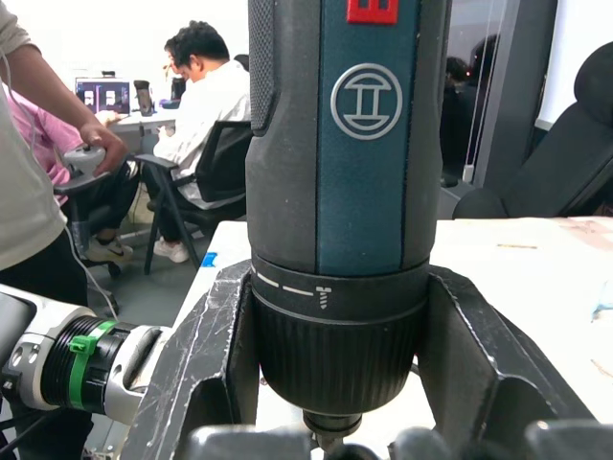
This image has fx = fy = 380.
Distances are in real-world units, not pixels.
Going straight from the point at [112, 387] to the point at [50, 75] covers 69 centimetres.
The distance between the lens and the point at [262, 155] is 7 centimetres.
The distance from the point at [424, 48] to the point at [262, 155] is 3 centimetres.
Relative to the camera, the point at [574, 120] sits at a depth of 91 centimetres.
